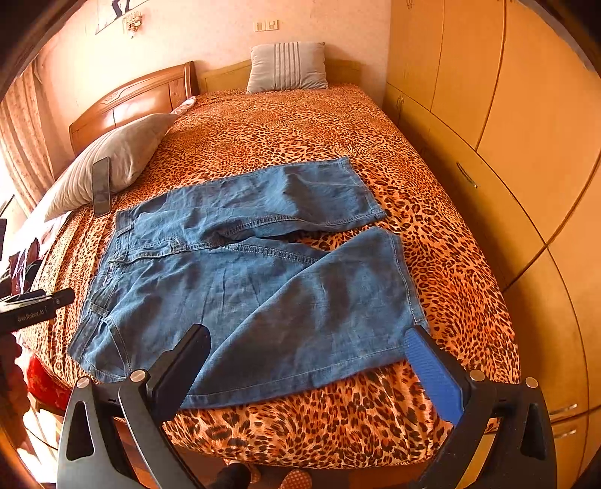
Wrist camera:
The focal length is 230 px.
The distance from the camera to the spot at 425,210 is 16.4 inches.
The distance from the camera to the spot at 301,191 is 16.3 inches.
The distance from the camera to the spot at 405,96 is 40.1 inches.
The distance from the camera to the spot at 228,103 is 39.5 inches.
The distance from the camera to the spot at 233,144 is 24.1 inches.
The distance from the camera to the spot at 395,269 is 11.7 inches.
